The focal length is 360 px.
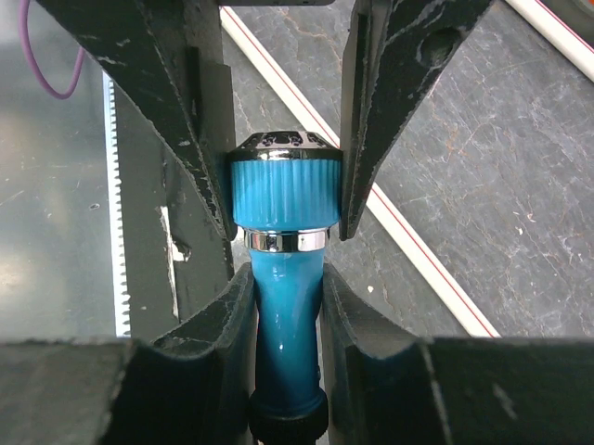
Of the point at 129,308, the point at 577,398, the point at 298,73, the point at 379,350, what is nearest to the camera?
the point at 577,398

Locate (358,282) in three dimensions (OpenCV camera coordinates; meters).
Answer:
(0.073, 0.068, 0.416)

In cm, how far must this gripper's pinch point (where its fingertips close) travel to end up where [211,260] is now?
28.3

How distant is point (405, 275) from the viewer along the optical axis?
42.0 cm

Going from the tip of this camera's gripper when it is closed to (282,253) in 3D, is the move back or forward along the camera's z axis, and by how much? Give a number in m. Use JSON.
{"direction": "back", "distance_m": 0.037}

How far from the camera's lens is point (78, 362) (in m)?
0.033

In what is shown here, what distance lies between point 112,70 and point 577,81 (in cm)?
63.7

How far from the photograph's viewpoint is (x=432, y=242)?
433 mm

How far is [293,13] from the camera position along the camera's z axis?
523 mm

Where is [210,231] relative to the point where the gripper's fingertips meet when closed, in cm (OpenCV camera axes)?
(-9.8, -1.1, 27.6)

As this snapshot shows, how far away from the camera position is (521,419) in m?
0.030

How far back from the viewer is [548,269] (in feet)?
1.404

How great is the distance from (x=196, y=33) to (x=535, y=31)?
2.056 ft

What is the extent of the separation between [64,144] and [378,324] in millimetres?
493

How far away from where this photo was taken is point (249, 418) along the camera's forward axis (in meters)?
0.104

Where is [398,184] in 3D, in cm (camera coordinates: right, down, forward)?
(12.9, -4.8, 45.2)

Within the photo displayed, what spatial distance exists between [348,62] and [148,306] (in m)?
0.371

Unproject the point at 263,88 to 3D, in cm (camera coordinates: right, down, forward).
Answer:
(-4.3, -18.1, 48.4)

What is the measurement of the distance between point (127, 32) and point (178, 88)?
16mm

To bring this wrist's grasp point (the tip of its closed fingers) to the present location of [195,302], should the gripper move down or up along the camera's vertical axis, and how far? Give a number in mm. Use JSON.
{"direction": "down", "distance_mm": 67}

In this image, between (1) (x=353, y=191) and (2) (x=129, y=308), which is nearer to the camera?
(1) (x=353, y=191)

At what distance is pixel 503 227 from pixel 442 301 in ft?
0.410

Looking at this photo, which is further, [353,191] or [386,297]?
[386,297]

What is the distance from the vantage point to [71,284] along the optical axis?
402mm

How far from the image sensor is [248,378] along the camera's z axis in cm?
10.2

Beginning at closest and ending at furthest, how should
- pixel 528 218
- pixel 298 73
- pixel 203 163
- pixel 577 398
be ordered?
pixel 577 398
pixel 203 163
pixel 528 218
pixel 298 73

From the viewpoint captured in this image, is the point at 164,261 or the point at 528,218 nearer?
the point at 164,261
